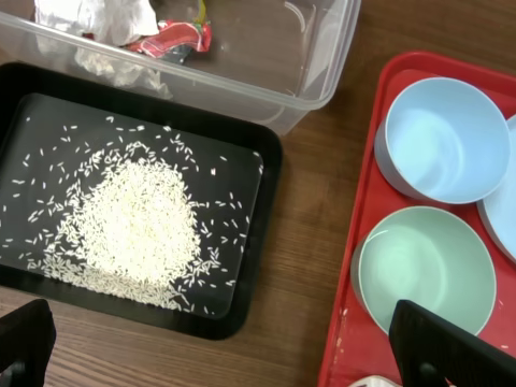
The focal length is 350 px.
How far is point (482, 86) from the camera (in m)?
0.379
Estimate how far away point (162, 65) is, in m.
0.259
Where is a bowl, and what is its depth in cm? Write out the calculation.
Position in the image: (443, 146)
Endpoints: (379, 130), (508, 150)
Apparent span = √((508 - 379)² + (150 - 130)²) = 131 px
Real span ≈ 12.4 cm
Distance = focal length × real span / apparent span = 350 × 12.4 / 131 = 33.1 cm
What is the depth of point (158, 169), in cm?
33.8
